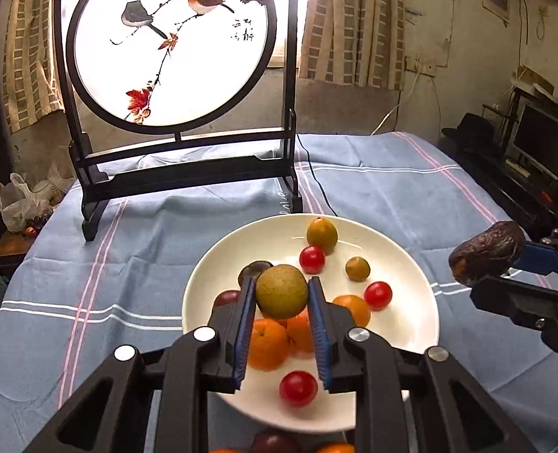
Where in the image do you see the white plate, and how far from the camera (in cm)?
(412,277), 27.0 cm

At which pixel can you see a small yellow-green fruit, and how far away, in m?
(282, 292), 0.109 m

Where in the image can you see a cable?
(318, 183)

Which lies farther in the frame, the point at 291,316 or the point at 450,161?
the point at 450,161

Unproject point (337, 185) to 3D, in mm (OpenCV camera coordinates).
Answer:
(106, -74, 464)

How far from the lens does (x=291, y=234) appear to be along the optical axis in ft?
1.092

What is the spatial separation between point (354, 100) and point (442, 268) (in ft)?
3.107

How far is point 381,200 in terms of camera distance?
1.420ft

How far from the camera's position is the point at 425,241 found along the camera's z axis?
355 mm

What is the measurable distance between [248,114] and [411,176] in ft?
2.488

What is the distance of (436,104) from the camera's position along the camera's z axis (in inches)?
41.11

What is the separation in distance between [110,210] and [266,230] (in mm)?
291

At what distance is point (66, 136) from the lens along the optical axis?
33.78 inches

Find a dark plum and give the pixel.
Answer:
[276,450]

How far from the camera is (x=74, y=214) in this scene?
370 mm

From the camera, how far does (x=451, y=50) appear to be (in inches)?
34.10

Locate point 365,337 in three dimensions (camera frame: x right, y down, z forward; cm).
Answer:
(2.8, 3.6, 7.6)

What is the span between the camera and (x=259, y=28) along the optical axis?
29.0 centimetres

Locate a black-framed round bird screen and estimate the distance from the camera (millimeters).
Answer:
[173, 38], 263 millimeters

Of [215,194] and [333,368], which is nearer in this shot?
[333,368]

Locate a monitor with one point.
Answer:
[544, 145]

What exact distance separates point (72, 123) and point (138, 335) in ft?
1.061

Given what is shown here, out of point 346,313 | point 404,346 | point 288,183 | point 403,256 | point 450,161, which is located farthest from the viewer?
point 450,161
